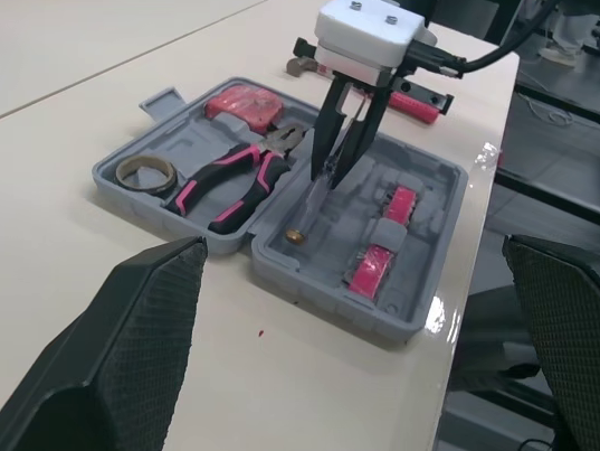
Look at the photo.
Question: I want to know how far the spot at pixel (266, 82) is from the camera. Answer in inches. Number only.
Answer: 18.7

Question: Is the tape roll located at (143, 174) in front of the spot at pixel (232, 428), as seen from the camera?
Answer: No.

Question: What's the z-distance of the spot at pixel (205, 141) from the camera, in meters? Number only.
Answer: 0.361

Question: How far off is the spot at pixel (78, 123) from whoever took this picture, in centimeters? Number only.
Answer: 36.6

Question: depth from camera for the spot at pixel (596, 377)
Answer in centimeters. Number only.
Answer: 6.7

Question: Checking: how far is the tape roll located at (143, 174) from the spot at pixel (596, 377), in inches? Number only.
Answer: 11.9

